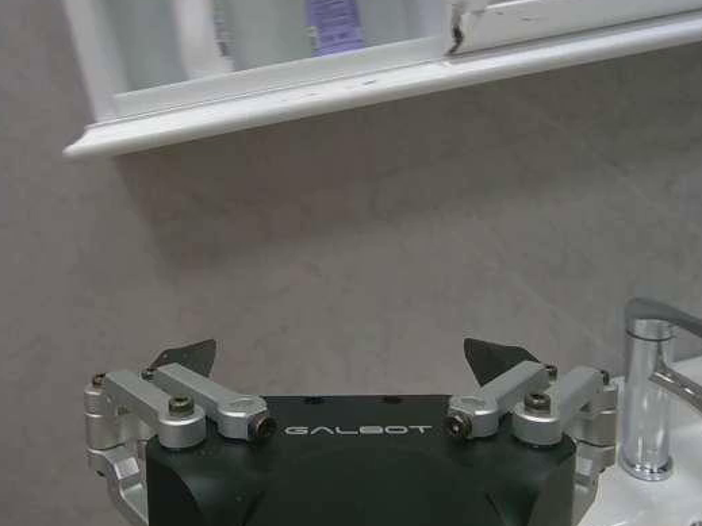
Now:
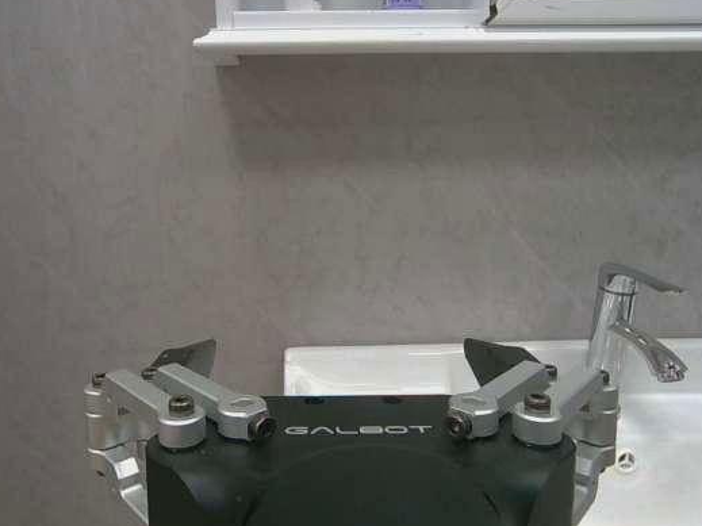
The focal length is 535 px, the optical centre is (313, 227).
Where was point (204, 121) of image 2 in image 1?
[113, 223]
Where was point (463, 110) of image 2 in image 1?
[430, 149]
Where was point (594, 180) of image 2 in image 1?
[593, 200]
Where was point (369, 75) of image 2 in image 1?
[309, 128]
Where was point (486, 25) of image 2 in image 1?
[451, 55]
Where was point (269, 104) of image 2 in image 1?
[191, 188]
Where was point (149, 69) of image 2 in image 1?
[25, 173]
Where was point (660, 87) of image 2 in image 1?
[650, 79]
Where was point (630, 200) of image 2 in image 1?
[637, 214]
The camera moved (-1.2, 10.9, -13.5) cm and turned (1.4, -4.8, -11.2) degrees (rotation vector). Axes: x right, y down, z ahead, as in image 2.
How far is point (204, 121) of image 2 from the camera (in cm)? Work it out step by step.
Same point in image 1: (113, 223)
Lens distortion: small
Without the rotation = (113, 223) rotated by (-1.4, 4.8, 11.2) degrees = (166, 203)
Disparity in y = 203 - 121 = 82 px
Pixels from centre = 203 - 227 = -24 px
Depth = (focal length × move down - pixels from centre × move ahead) / disparity = (535 × 10.9 - (-24) × (-13.5)) / 82 = (5831.5 - 324) / 82 = 5507.5 / 82 = 67.2 cm
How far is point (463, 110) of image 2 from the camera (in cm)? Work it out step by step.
Same point in image 1: (430, 149)
Lens distortion: small
Without the rotation = (430, 149) rotated by (-1.4, 4.8, 11.2) degrees = (489, 190)
Disparity in y = 190 - 110 = 80 px
Pixels from centre = 190 - 227 = -37 px
Depth = (focal length × move down - pixels from centre × move ahead) / disparity = (535 × 10.9 - (-37) × (-13.5)) / 80 = (5831.5 - 499.5) / 80 = 5332 / 80 = 66.7 cm
